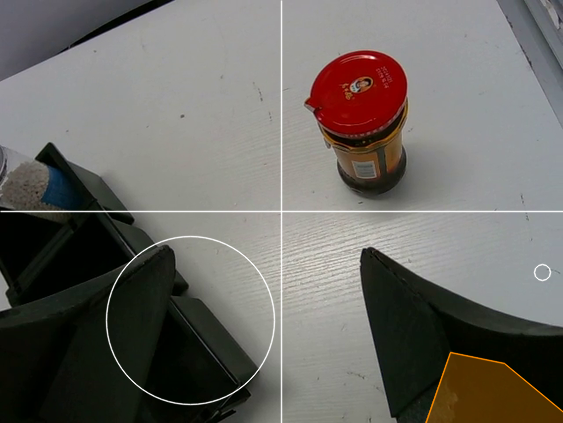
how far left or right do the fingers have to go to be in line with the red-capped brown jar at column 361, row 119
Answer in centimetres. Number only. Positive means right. 5.8
